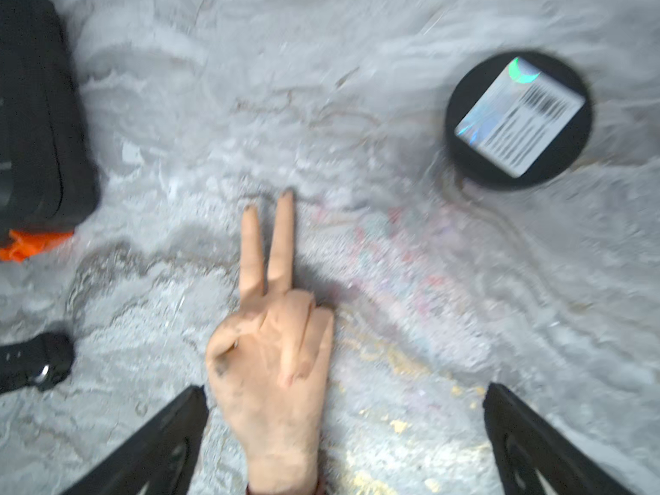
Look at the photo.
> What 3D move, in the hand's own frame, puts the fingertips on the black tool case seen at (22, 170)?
left by 27.6 cm, up by 2.8 cm and forward by 17.5 cm
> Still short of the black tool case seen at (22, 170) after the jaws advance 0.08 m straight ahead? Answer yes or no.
yes
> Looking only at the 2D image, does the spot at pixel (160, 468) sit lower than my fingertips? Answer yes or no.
yes
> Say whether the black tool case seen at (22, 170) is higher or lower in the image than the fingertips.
higher
